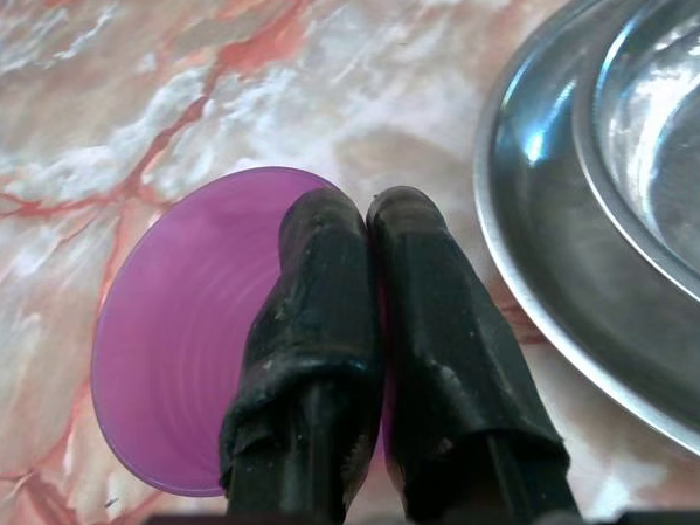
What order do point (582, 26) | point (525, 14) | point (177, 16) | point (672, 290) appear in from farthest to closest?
point (177, 16) > point (525, 14) > point (582, 26) > point (672, 290)

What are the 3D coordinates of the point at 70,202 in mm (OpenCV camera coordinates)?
(-171, -36, 284)

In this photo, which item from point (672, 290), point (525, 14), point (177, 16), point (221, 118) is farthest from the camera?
point (177, 16)

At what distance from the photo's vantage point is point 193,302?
0.454 ft

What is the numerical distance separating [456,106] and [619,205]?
0.116 meters

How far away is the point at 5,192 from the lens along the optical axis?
0.313 m

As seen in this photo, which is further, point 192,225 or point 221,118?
point 221,118

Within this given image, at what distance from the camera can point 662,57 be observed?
0.513 ft

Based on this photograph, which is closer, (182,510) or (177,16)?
(182,510)

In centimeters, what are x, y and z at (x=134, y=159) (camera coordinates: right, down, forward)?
(-13.1, -6.2, 28.2)

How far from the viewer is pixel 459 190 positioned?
197 mm

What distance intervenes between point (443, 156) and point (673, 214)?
0.090m

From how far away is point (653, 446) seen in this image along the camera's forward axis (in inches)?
5.42

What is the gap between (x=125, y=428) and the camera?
0.114 m

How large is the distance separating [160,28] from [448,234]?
350mm

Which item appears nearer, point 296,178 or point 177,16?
point 296,178

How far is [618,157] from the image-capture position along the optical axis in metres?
0.155

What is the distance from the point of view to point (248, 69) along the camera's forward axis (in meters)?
0.286

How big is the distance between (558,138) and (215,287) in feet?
0.433

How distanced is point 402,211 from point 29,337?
236 mm

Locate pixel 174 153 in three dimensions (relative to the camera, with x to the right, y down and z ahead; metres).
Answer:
(-0.102, -0.063, 0.272)

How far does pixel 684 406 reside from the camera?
11.8 centimetres

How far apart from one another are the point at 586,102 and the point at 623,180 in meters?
0.035
